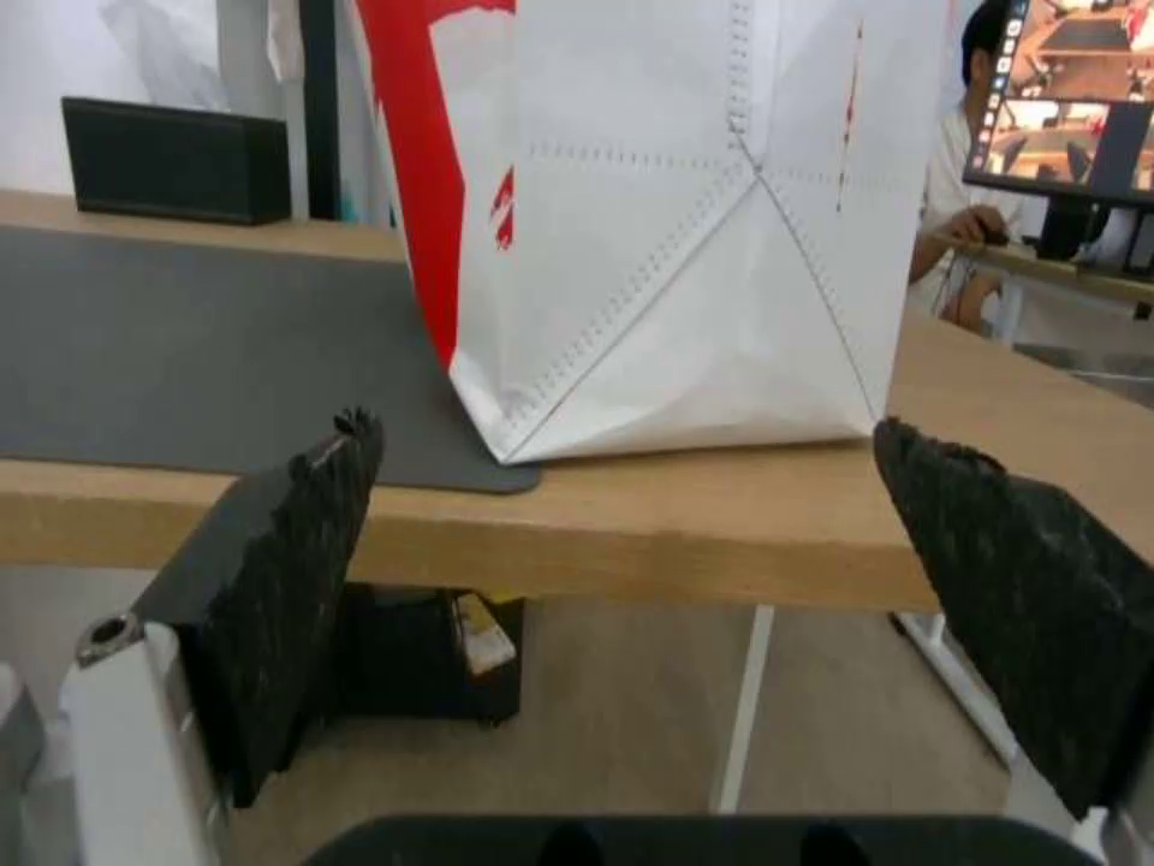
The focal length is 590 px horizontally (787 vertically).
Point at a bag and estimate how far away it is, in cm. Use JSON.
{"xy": [672, 242], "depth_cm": 22.5}
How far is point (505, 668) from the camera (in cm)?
121.8
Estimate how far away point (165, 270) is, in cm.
48.0
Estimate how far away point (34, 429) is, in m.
0.240
